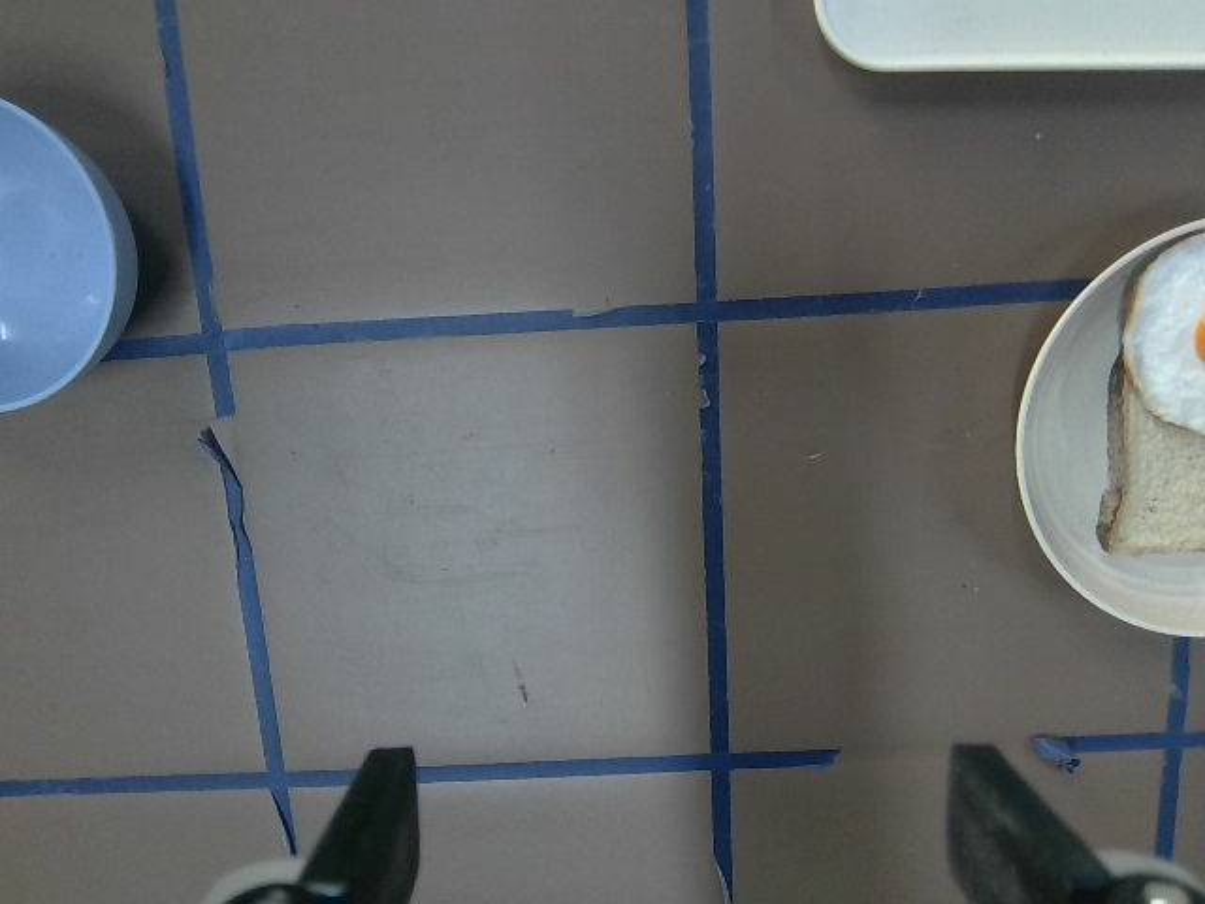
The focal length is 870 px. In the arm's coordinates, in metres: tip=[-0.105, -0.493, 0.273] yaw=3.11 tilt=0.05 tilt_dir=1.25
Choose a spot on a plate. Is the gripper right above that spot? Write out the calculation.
Plate: pixel (1153, 592)
Going straight down, the gripper lands at: (643, 480)
Error right in the image ≈ 0.253 m
Error up in the image ≈ -0.060 m
Image right, in the arm's axes = (cos(yaw), sin(yaw)) = (cos(3.11), sin(3.11)) = (-1.000, 0.032)
Image up, in the arm's axes = (-sin(yaw), cos(yaw)) = (-0.032, -1.000)
Move = error right · image right + error up · image up = 0.253 · (-1.000, 0.032) + (-0.060) · (-0.032, -1.000) = (-0.251, 0.068) m
New position = tip + move = (-0.105, -0.493) + (-0.251, 0.068) = (-0.356, -0.425) m
Length of the move = √((-0.251)² + 0.068²) = 0.260 m
Lined up (within 0.02 m)? 0.260 ≥ 0.02, so no
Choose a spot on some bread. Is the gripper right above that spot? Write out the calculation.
Bread: pixel (1153, 507)
Going straight down, the gripper lands at: (643, 480)
Error right in the image ≈ 0.243 m
Error up in the image ≈ -0.014 m
Image right, in the arm's axes = (cos(yaw), sin(yaw)) = (cos(3.11), sin(3.11)) = (-1.000, 0.032)
Image up, in the arm's axes = (-sin(yaw), cos(yaw)) = (-0.032, -1.000)
Move = error right · image right + error up · image up = 0.243 · (-1.000, 0.032) + (-0.014) · (-0.032, -1.000) = (-0.243, 0.022) m
New position = tip + move = (-0.105, -0.493) + (-0.243, 0.022) = (-0.348, -0.471) m
Length of the move = √((-0.243)² + 0.022²) = 0.244 m
Lined up (within 0.02 m)? 0.244 ≥ 0.02, so no
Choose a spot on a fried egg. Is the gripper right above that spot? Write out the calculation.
Fried egg: pixel (1164, 324)
Going straight down, the gripper lands at: (643, 480)
Error right in the image ≈ 0.235 m
Error up in the image ≈ 0.072 m
Image right, in the arm's axes = (cos(yaw), sin(yaw)) = (cos(3.11), sin(3.11)) = (-1.000, 0.032)
Image up, in the arm's axes = (-sin(yaw), cos(yaw)) = (-0.032, -1.000)
Move = error right · image right + error up · image up = 0.235 · (-1.000, 0.032) + 0.072 · (-0.032, -1.000) = (-0.237, -0.064) m
New position = tip + move = (-0.105, -0.493) + (-0.237, -0.064) = (-0.342, -0.557) m
Length of the move = √((-0.237)² + (-0.064)²) = 0.245 m
Lined up (within 0.02 m)? 0.245 ≥ 0.02, so no
